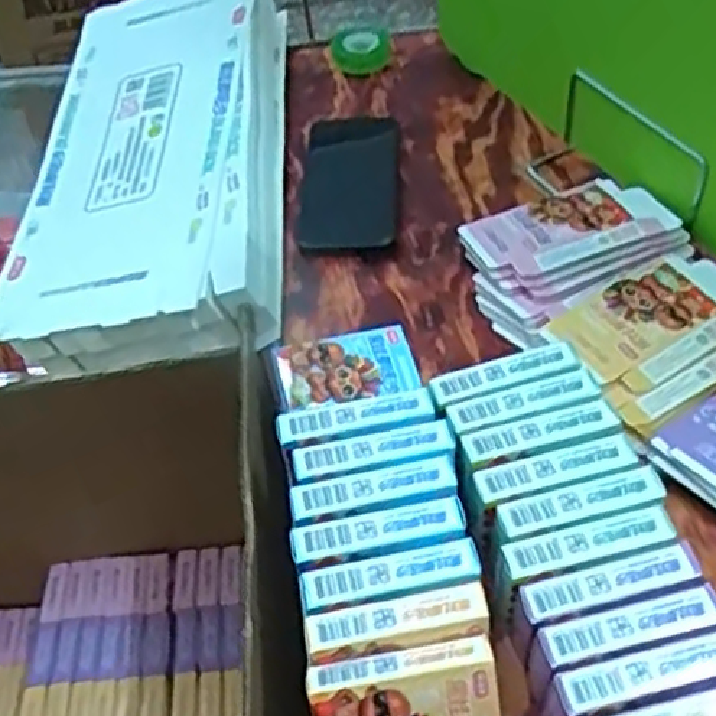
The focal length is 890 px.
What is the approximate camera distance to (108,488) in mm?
938

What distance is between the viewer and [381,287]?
2.258 feet

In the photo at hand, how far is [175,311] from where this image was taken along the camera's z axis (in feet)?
2.075

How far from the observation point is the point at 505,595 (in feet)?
1.552

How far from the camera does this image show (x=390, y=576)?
458mm

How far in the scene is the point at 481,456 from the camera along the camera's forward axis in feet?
1.643

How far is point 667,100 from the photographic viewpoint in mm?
963

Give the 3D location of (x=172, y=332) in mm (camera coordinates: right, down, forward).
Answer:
(-133, -18, 653)

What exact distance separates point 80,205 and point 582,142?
1.387 ft

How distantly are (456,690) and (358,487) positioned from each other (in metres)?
0.124

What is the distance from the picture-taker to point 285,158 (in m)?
0.782

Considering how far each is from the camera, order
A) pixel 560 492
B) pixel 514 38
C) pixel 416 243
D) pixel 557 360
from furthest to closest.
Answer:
pixel 514 38 > pixel 416 243 > pixel 557 360 > pixel 560 492

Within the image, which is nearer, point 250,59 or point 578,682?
point 578,682

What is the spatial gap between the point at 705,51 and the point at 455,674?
75.8 centimetres

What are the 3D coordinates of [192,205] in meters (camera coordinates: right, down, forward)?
(-0.126, -0.115, 0.698)

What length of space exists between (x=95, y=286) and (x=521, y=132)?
1.240 ft

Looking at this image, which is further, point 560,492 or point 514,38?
point 514,38

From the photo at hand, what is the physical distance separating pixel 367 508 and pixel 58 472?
1.717 feet

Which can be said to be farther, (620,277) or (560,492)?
(620,277)

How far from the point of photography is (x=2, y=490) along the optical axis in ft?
2.969

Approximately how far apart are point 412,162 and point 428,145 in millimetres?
29

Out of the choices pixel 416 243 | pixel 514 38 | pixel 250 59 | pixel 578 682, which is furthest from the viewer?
pixel 514 38

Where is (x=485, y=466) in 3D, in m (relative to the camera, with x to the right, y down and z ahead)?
(0.072, 0.061, 0.496)
